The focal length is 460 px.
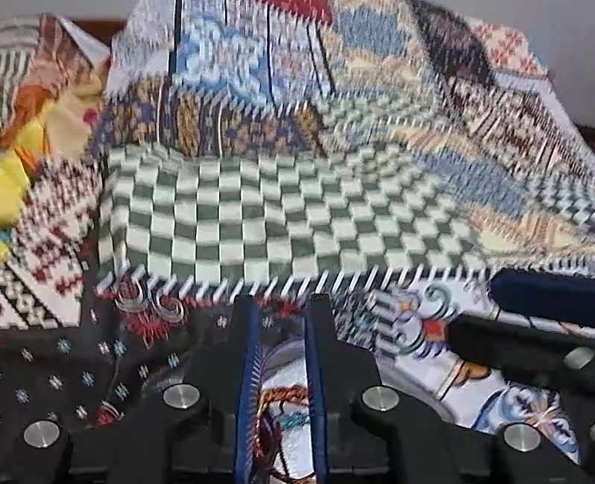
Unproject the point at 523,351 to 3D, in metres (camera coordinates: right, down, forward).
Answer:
(0.065, 0.033, 0.119)

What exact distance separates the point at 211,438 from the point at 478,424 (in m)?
0.217

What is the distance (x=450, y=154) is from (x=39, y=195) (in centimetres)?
38.0

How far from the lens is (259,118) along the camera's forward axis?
508 mm

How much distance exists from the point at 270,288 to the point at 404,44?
1.782 ft

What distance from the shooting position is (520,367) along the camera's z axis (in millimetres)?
115

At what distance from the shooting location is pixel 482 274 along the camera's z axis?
288mm

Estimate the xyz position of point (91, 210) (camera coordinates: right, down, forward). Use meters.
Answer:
(-0.143, -0.019, 0.295)

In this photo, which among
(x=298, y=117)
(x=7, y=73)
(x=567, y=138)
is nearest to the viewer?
(x=298, y=117)

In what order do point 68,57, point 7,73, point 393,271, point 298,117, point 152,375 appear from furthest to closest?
point 68,57 > point 7,73 > point 298,117 > point 393,271 > point 152,375

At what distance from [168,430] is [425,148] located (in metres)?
0.415

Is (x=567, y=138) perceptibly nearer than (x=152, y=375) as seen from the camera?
No

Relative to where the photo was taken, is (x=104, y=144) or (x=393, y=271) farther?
(x=104, y=144)

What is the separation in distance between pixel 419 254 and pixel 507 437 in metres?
0.224

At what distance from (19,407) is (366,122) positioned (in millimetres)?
421

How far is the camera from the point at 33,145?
45.8 cm

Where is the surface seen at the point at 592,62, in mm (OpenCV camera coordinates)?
(1282, -735, 1565)

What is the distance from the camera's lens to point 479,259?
298 millimetres

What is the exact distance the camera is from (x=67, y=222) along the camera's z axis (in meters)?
0.288

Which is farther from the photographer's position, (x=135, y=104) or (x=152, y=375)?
(x=135, y=104)

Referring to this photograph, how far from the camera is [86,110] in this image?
1.607 feet

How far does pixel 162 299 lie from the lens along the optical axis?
0.244m

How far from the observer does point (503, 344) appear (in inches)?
4.97
